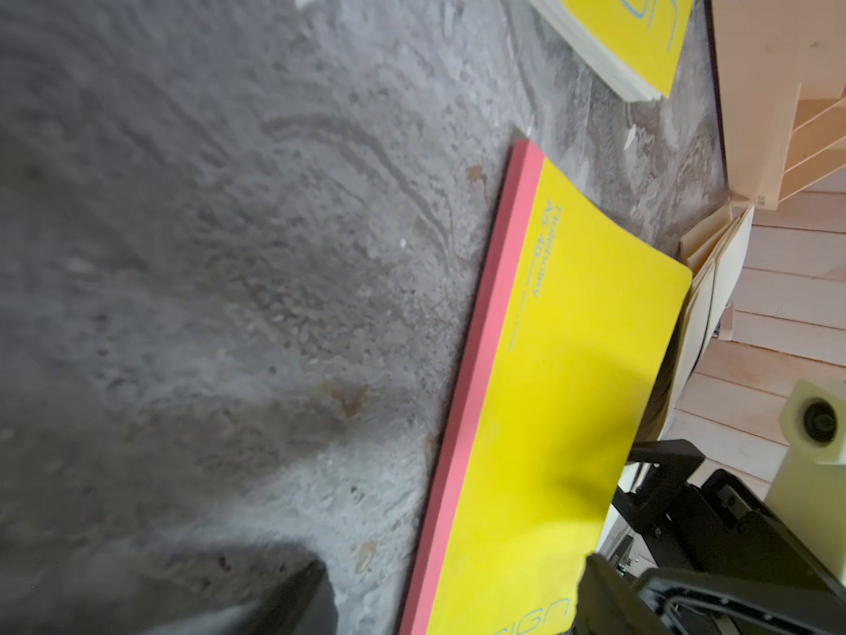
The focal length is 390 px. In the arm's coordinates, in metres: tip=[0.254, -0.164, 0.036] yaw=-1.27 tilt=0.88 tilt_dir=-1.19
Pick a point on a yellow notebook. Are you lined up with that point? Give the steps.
Yellow notebook: at (579, 293)
Going straight down, the gripper lands at: (389, 520)
Offset right in the image ≈ 0.088 m
Offset up in the image ≈ 0.045 m
Image right, in the arm's axes = (cos(yaw), sin(yaw)) = (cos(-1.27), sin(-1.27)) = (0.296, -0.955)
Image up, in the arm's axes = (-sin(yaw), cos(yaw)) = (0.955, 0.296)
Move = offset right × image right + offset up × image up = 0.088 × (0.296, -0.955) + 0.045 × (0.955, 0.296) = (0.069, -0.071) m
Goal = tip + move = (0.254, -0.164) + (0.069, -0.071) = (0.323, -0.235) m
Length of the move = √(0.069² + (-0.071)²) = 0.099 m
Lined up (within 0.02 m)? 0.099 ≥ 0.02, so no
